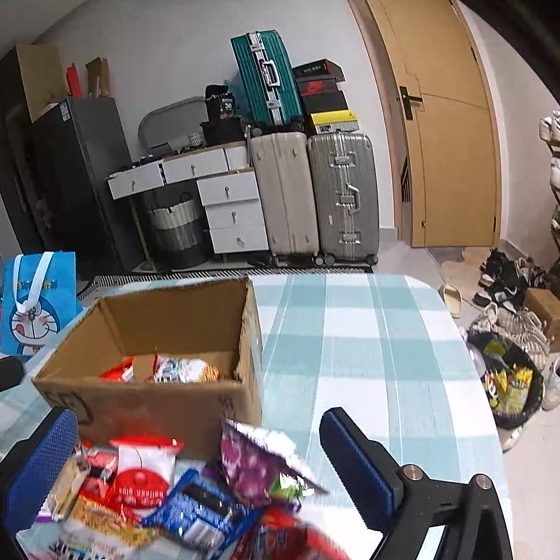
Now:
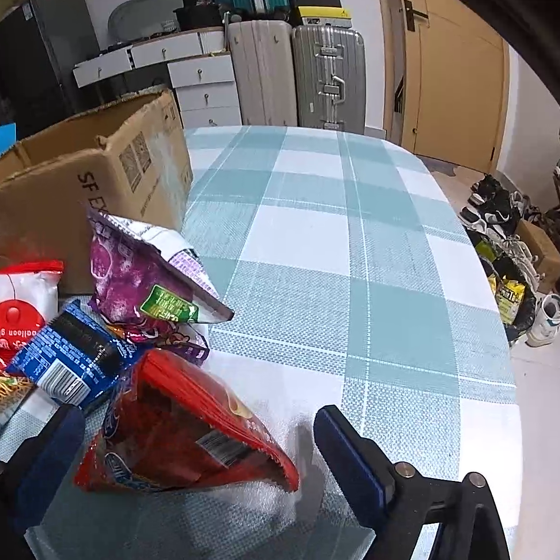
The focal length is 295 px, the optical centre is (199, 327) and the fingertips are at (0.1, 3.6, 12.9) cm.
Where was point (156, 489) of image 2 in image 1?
out of view
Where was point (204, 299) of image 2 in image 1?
[307, 483]
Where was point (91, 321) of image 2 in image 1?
[219, 491]
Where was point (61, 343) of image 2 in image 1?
[199, 508]
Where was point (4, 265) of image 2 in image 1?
[123, 434]
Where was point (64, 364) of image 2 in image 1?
[206, 524]
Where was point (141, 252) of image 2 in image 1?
[265, 454]
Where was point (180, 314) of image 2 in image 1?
[294, 494]
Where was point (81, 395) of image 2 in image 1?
[220, 543]
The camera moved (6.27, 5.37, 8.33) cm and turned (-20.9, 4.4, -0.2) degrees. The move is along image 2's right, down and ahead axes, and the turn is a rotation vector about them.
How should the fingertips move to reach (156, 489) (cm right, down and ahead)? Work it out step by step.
Same point in image 1: out of view, so can't triangulate
Estimated depth ~ 11.7 cm
Right of the camera ~ -1.9 cm
Down from the camera ~ 7.3 cm
Offset = (right, down, depth) - fingertips = (-1.9, 7.3, 11.7) - (0.1, 3.6, 12.9) = (-2.0, 3.7, -1.2) cm
Would the fingertips close on that exact spot? no
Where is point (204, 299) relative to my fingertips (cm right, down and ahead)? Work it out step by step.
Same point in image 1: (307, 483)
Lens distortion: too large to triangulate
Estimated depth ~ 13.2 cm
Right of the camera = (x - centre x) * depth / focal length = (204 - 199) * 13.2 / 295 = 0.2 cm
Down from the camera = (y - centre y) * depth / focal length = (299 - 327) * 13.2 / 295 = -1.3 cm
Offset = (right, down, depth) - fingertips = (0.2, -1.3, 13.2) - (0.1, 3.6, 12.9) = (0.1, -4.9, 0.3) cm
Would the fingertips close on that exact spot? no
